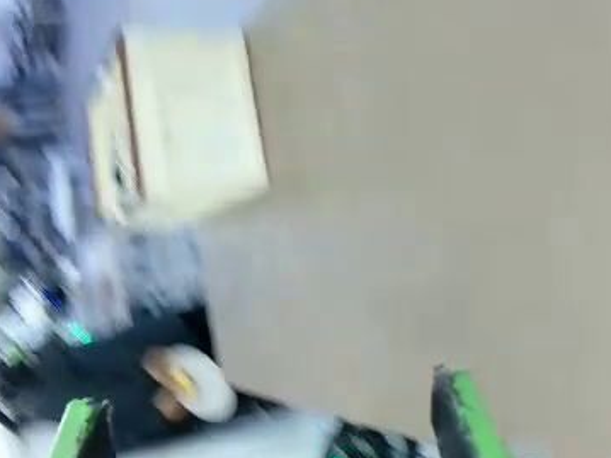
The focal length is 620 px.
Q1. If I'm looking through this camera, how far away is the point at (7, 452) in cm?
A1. About 98.3 cm

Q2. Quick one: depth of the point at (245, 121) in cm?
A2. About 92.7 cm

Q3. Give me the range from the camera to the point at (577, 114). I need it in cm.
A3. About 44.2 cm

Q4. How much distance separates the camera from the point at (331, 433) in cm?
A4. About 105.3 cm

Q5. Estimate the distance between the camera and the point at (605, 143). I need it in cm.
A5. About 42.3 cm

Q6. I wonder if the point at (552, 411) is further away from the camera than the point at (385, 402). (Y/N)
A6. N

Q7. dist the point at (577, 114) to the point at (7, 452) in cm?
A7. About 106.1 cm

